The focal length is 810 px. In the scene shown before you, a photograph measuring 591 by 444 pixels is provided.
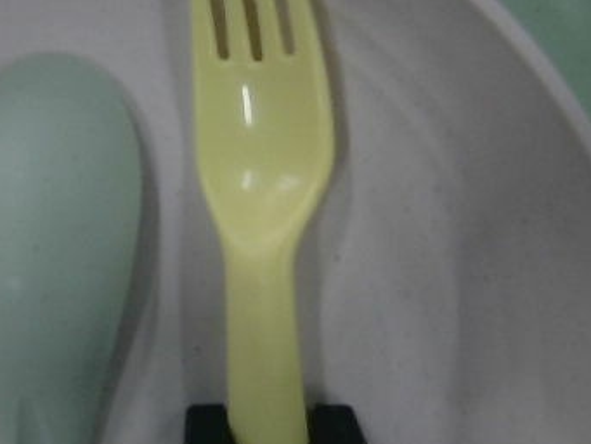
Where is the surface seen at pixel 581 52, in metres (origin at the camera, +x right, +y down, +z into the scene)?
(0.052, -0.031, 0.152)

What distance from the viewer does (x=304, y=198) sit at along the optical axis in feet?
0.46

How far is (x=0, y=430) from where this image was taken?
0.484 feet

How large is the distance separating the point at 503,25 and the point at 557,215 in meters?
0.03

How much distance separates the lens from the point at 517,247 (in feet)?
0.48

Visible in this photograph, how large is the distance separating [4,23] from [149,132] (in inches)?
1.31

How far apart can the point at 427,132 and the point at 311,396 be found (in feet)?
0.17

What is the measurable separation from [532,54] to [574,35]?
0.03 m

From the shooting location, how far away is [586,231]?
0.460 ft

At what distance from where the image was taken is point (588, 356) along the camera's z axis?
14.6 centimetres

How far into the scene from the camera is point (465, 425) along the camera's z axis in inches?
6.25

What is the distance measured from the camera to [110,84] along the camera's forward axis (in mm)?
143

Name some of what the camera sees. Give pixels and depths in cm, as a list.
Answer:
- pale-yellow fork (259,150): 14.0 cm
- grey-green spoon (42,235): 13.6 cm

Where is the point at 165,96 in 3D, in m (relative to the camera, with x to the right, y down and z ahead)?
(-0.024, -0.023, 0.144)

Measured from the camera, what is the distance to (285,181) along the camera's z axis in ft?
0.46

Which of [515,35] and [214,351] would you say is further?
[214,351]
